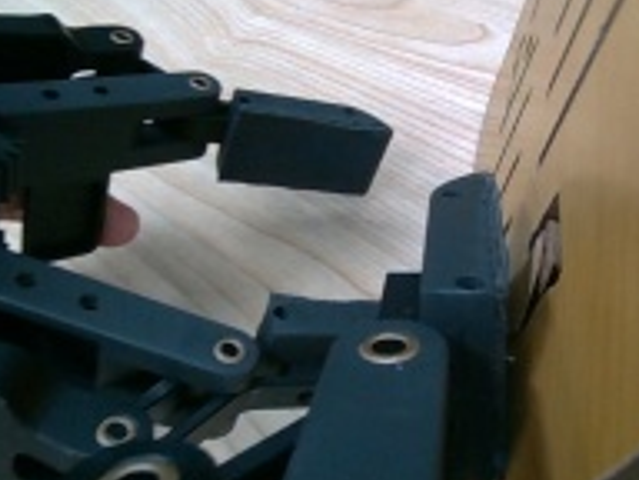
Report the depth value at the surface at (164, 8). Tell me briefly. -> The depth is 319 mm.
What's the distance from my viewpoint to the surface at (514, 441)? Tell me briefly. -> Roughly 84 mm from the viewpoint.
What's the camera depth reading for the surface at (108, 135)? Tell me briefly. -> The surface at (108, 135) sits about 172 mm away.
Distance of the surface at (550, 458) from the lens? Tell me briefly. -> 71 mm.
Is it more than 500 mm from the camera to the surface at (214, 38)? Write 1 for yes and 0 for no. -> 0
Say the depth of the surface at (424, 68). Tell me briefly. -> Its depth is about 235 mm.
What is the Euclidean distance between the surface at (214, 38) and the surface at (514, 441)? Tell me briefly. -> About 239 mm apart.
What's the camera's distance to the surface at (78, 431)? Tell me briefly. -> Around 121 mm.
